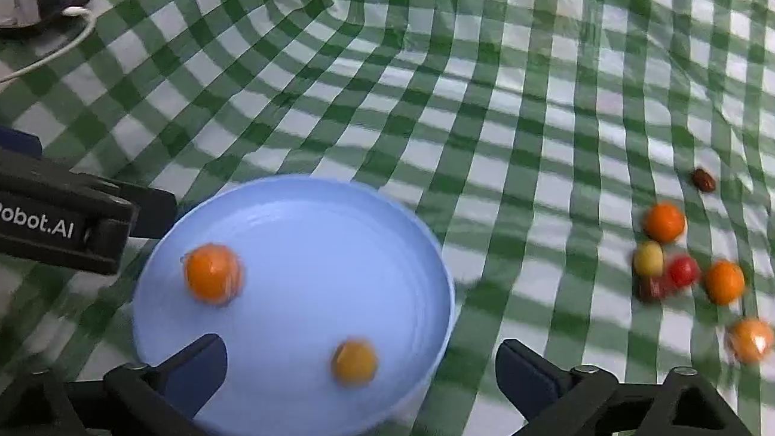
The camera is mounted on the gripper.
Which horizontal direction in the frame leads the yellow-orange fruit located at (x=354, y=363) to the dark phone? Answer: left
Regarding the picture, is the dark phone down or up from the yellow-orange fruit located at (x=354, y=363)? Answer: up
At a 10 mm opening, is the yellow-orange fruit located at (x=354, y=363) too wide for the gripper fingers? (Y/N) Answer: Y.
